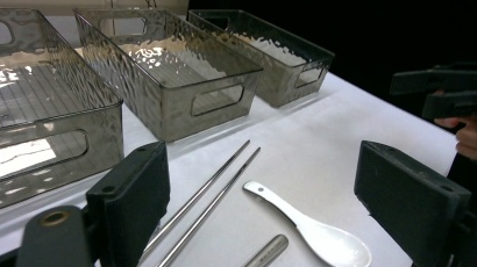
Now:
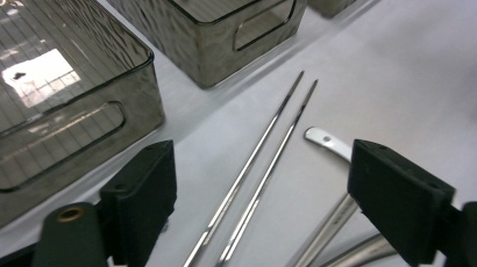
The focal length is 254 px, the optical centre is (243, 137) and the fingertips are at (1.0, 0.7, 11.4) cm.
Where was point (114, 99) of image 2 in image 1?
[83, 128]
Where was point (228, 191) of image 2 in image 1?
[165, 224]
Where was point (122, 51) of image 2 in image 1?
[100, 103]
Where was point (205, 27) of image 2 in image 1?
[168, 91]
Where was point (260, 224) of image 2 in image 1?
[190, 256]
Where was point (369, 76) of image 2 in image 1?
[304, 149]
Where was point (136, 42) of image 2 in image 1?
[112, 93]
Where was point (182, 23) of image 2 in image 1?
[152, 89]
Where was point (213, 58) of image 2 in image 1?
[173, 118]
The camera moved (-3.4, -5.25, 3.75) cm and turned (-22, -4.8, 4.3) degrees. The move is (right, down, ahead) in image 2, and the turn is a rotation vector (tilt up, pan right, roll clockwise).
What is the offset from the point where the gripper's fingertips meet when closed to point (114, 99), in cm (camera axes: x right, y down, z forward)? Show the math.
Match in image 1: (83, 128)
Lens distortion: small
Without the rotation = (83, 128) rotated by (22, 4.8, -4.3) degrees = (96, 39)
Shift in y = 39 − 99 = -60 px
Pixels from centre = 39 − 137 = -98 px
Depth = (focal length × move down − pixels from centre × move ahead) ÷ shift = (254 × (-5.25) − (-98) × 3.75) ÷ (-60) = (-1333.5 − (-367.5)) ÷ (-60) = -966 ÷ (-60) = 16.1 cm
Right of the camera = (x − centre x) × depth ÷ focal length = (114 − 243) × 16.1 ÷ 254 = -8.2 cm
Down from the camera = (y − centre y) × depth ÷ focal length = (99 − 137) × 16.1 ÷ 254 = -2.4 cm
From the fingertips = (right, down, depth) − fingertips = (-8.2, -2.4, 16.1) − (1.0, 0.7, 11.4) = (-9.2, -3.1, 4.7) cm
Is that point where the fingertips would close? no
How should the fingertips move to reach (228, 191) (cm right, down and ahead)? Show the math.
Match in image 1: (165, 224)
Lens distortion: small
Without the rotation = (165, 224) rotated by (22, 4.8, -4.3) degrees = (194, 127)
Shift in y = 127 − 191 = -64 px
Pixels from centre = 127 − 137 = -10 px
Depth = (focal length × move down − pixels from centre × move ahead) ÷ shift = (254 × (-5.25) − (-10) × 3.75) ÷ (-64) = (-1333.5 − (-37.5)) ÷ (-64) = -1296 ÷ (-64) = 20.2 cm
Right of the camera = (x − centre x) × depth ÷ focal length = (228 − 243) × 20.2 ÷ 254 = -1.2 cm
Down from the camera = (y − centre y) × depth ÷ focal length = (191 − 137) × 20.2 ÷ 254 = 4.3 cm
From the fingertips = (right, down, depth) − fingertips = (-1.2, 4.3, 20.2) − (1.0, 0.7, 11.4) = (-2.2, 3.6, 8.8) cm
Is that point where the fingertips would close? no
